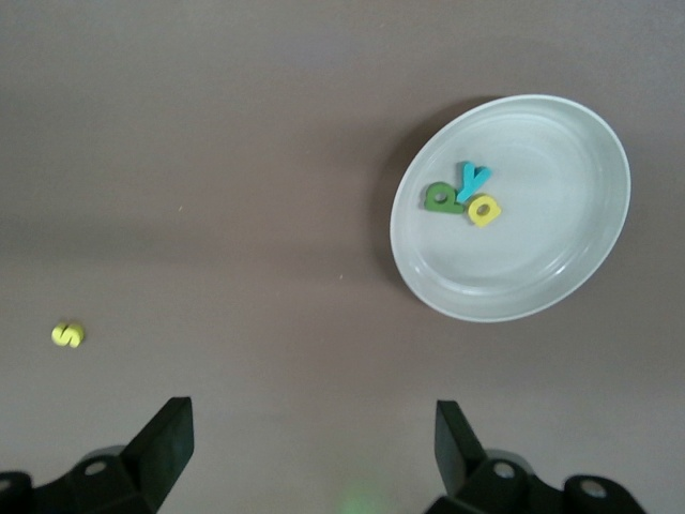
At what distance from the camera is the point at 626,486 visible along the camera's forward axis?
0.545 m

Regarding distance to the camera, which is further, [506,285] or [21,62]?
[506,285]

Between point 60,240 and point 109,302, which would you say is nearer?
point 60,240

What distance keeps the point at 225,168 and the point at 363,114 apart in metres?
0.119

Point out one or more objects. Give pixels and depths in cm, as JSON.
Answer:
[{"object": "beige plate", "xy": [567, 258], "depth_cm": 37.6}]

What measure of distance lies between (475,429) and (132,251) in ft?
1.371

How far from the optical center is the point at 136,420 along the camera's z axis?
0.454 m

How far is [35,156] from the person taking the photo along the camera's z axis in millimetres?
324

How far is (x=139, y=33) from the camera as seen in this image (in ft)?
0.951

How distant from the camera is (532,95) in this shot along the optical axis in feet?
0.972

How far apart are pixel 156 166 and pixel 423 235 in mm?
228

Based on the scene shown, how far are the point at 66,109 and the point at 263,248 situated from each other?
182mm

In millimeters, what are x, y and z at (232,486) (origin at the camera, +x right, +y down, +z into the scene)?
(-139, 283, 510)

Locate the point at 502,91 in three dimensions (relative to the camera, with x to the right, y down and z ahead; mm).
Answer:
(122, -129, 318)

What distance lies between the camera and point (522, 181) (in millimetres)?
347

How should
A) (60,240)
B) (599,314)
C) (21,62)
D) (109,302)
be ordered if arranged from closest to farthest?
(21,62)
(60,240)
(109,302)
(599,314)

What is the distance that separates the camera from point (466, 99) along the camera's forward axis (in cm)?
32.0

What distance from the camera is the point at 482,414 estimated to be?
0.474 meters
